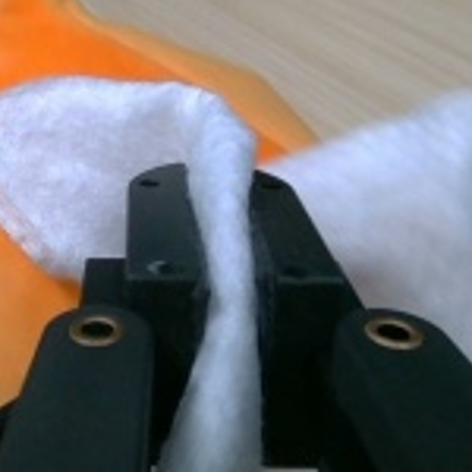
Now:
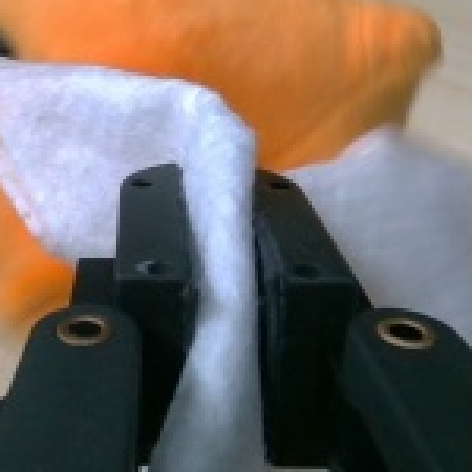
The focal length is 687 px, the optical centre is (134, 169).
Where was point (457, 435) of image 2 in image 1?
on the gripper
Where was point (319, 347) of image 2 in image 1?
on the gripper
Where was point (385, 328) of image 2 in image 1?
on the gripper
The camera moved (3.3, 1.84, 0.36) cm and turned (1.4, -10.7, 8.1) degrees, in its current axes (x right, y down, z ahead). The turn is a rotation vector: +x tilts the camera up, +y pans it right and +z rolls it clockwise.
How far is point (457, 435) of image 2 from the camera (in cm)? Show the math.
Match in image 1: it moves with the camera, so can't triangulate
Estimated depth: about 5.2 cm
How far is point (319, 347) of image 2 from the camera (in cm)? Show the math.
Match in image 1: it moves with the camera, so can't triangulate
Estimated depth: about 7.4 cm
